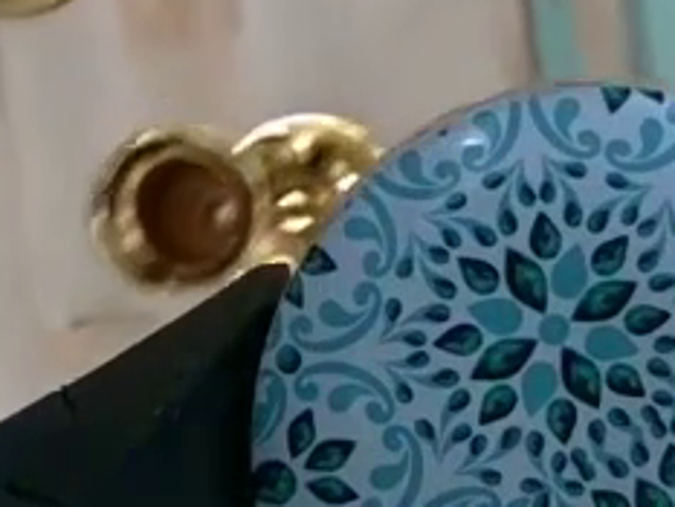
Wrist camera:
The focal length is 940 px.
How much more distant than the spot at (91, 496) is the spot at (302, 407)? approximately 2.1 centimeters
What's the camera's distance to the spot at (76, 412)? approximately 7.6 centimeters
I'd like the distance from the camera to the round candle at (595, 404). approximately 8.4 centimeters
how far is it the spot at (76, 412) to the round candle at (595, 404) approximately 4.3 centimeters
